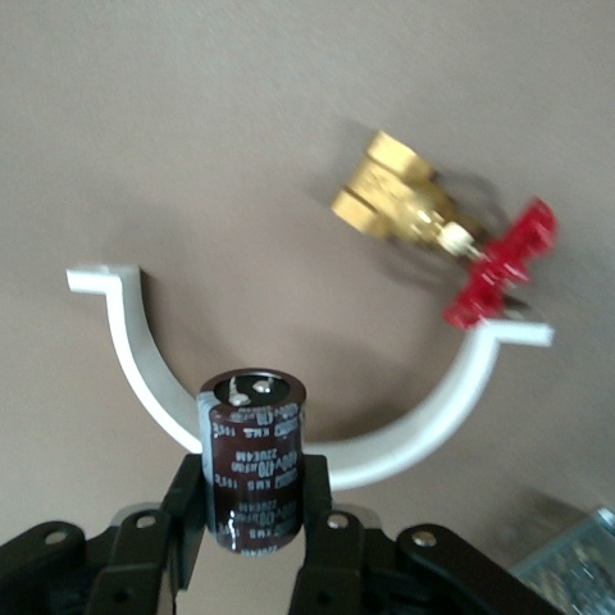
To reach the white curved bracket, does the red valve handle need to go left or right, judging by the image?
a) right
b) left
b
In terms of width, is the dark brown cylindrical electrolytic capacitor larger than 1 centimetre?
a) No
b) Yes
b
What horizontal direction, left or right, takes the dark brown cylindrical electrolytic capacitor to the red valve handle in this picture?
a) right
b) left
a
